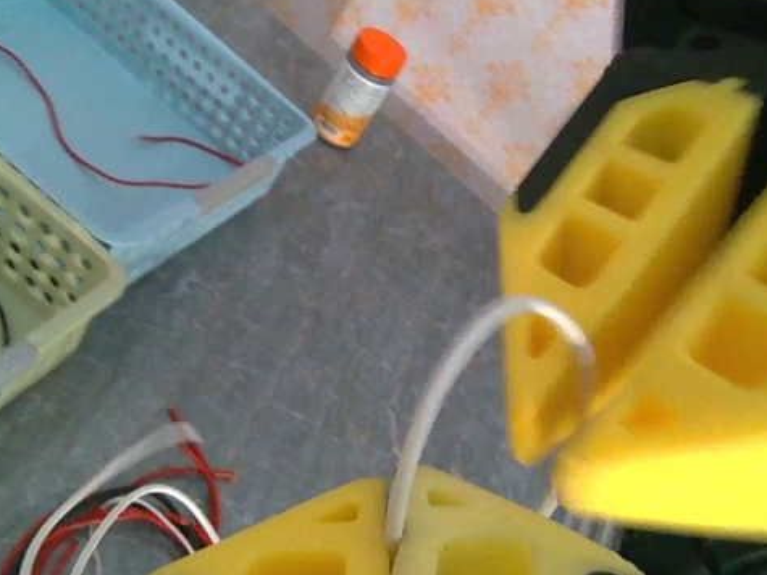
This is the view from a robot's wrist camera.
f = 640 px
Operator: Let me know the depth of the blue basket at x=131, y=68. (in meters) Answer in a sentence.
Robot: Along the camera's viewing axis, the blue basket at x=131, y=68 is 0.539 meters out.
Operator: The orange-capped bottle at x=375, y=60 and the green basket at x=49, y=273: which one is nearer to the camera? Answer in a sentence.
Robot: The nearer to the camera, of the orange-capped bottle at x=375, y=60 and the green basket at x=49, y=273, is the green basket.
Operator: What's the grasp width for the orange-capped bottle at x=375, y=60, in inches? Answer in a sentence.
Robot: The orange-capped bottle at x=375, y=60 is roughly 1.9 inches across.
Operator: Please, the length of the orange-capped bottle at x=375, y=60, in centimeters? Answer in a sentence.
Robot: The object referred to as the orange-capped bottle at x=375, y=60 is roughly 11.7 centimeters long.
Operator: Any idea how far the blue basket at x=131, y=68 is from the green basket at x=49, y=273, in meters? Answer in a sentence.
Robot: The blue basket at x=131, y=68 and the green basket at x=49, y=273 are 0.253 meters apart.
